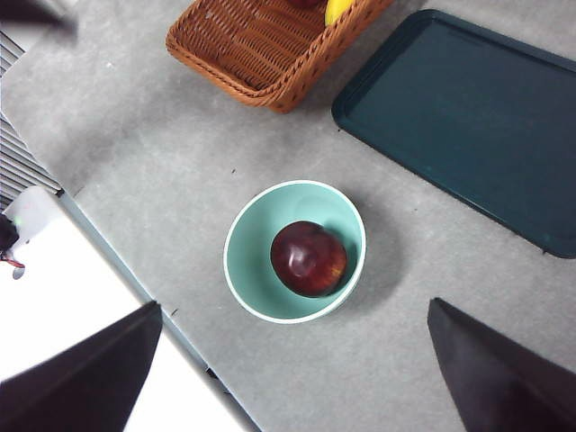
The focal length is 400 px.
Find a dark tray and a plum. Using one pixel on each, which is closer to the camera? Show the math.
Dark tray: at (467, 118), depth ~ 37.8 cm
Plum: at (310, 257), depth ~ 31.8 cm
Depths: 31.8 < 37.8
Closer: plum
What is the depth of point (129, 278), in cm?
43.9
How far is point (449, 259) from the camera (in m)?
0.339
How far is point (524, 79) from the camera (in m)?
0.374
